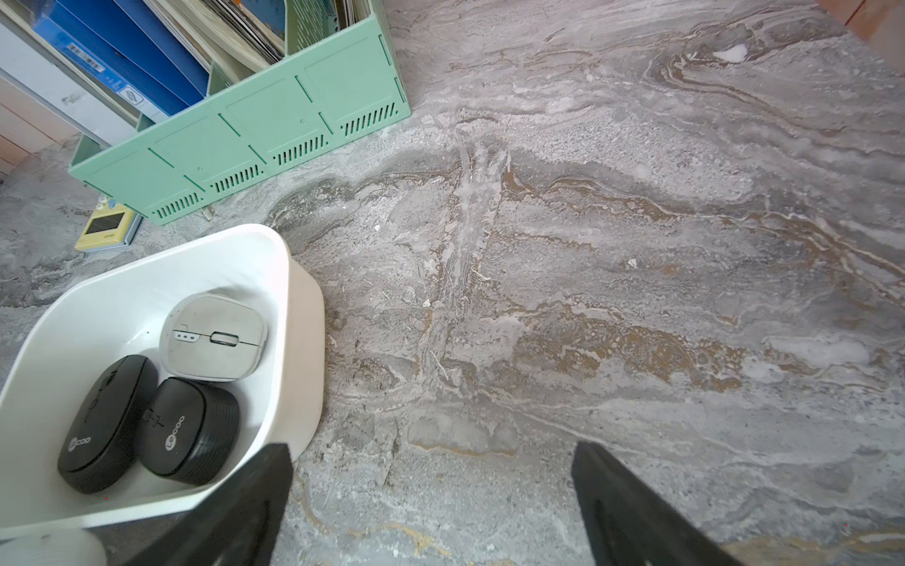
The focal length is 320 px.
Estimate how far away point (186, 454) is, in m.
0.214
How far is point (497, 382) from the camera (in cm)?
20.7
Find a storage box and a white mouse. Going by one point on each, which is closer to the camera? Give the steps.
Storage box: pixel (102, 323), depth ~ 28.6 cm
White mouse: pixel (215, 333), depth ~ 24.6 cm
Comparison: 24.6 < 28.6
Closer to the camera: white mouse
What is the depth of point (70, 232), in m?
0.446
